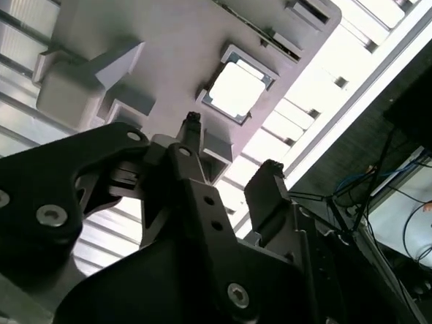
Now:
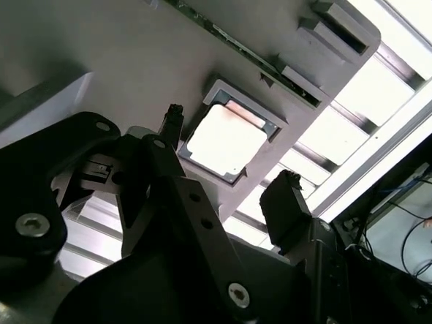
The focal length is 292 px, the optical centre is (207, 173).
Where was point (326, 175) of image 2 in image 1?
[311, 121]
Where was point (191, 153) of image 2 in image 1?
[211, 99]
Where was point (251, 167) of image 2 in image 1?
[254, 111]
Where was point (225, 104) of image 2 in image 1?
[236, 62]
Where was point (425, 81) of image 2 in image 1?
[378, 46]
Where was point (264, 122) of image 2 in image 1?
[263, 75]
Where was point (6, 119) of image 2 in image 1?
[110, 57]
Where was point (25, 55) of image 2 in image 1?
[100, 29]
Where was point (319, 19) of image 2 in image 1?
[297, 0]
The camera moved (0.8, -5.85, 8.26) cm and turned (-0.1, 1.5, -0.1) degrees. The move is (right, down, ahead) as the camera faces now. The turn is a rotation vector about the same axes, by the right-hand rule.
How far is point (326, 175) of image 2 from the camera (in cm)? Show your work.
Match in image 1: (311, 121)
Lens distortion: small
Corrected for the turn = (311, 121) rotated by (0.1, -1.5, 0.1) degrees = (303, 121)
Shift in y = 121 - 175 = -54 px
Pixels from centre = 121 - 173 = -52 px
Depth = (focal length * move down - pixels from centre * move ahead) / shift = (292 * (-5.85) - (-52) * 8.26) / (-54) = (-1708.2 - (-429.52)) / (-54) = -1278.68 / (-54) = 23.7 cm
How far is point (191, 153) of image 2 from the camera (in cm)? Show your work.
Match in image 1: (211, 99)
Lens distortion: small
Corrected for the turn = (211, 99) rotated by (0.1, -1.5, 0.1) degrees = (203, 98)
Shift in y = 98 - 153 = -55 px
Pixels from centre = 98 - 173 = -75 px
Depth = (focal length * move down - pixels from centre * move ahead) / shift = (292 * (-5.85) - (-75) * 8.26) / (-55) = (-1708.2 - (-619.5)) / (-55) = -1088.7 / (-55) = 19.8 cm
